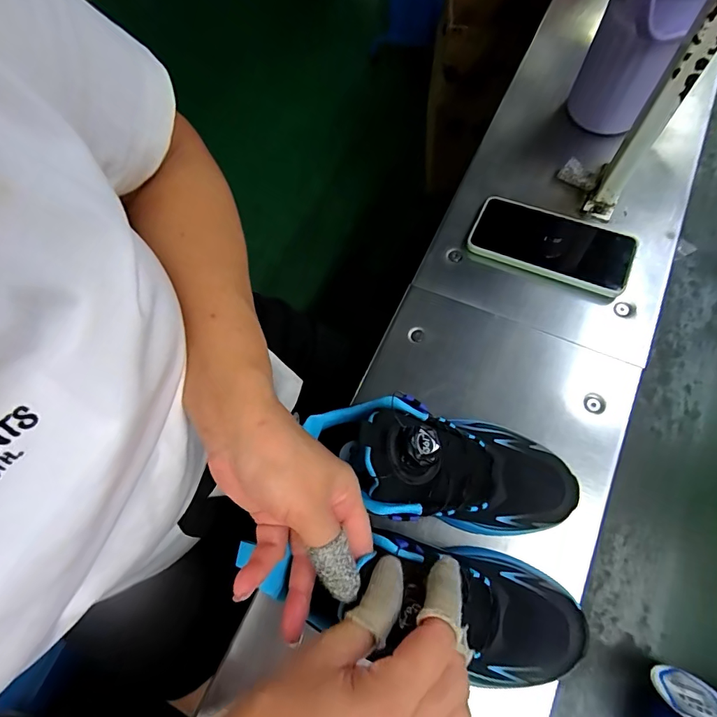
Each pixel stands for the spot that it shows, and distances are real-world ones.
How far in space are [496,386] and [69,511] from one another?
34.4 cm

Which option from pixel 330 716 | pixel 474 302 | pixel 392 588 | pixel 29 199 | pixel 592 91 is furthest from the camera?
pixel 592 91

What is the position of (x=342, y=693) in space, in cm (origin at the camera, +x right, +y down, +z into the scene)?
(-0.7, 14.9, 18.9)

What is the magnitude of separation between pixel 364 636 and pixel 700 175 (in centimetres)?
61.5

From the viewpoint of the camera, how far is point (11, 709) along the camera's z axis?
79.9 cm

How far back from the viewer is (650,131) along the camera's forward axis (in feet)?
1.28

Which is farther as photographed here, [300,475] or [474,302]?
[474,302]

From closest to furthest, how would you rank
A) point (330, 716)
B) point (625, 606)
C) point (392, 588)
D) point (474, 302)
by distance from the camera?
point (330, 716), point (392, 588), point (625, 606), point (474, 302)

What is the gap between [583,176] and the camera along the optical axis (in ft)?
1.58

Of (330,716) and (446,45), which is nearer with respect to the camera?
(330,716)

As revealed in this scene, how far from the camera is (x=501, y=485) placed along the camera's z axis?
315 millimetres

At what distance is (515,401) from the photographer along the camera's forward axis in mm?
402

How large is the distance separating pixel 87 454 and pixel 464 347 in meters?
0.33

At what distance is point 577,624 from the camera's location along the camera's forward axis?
293mm

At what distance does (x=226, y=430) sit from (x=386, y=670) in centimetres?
13.8

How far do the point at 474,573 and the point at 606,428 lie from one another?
196mm

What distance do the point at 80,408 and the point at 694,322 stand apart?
0.53m

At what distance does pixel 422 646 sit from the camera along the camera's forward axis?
20.4 cm

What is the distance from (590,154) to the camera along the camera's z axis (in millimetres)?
519

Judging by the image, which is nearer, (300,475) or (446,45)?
(300,475)

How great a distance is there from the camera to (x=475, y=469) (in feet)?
1.01

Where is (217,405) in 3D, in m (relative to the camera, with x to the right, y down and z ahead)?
(-0.077, 0.026, 0.233)

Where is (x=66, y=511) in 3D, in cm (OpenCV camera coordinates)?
(-11.8, 6.2, 17.2)
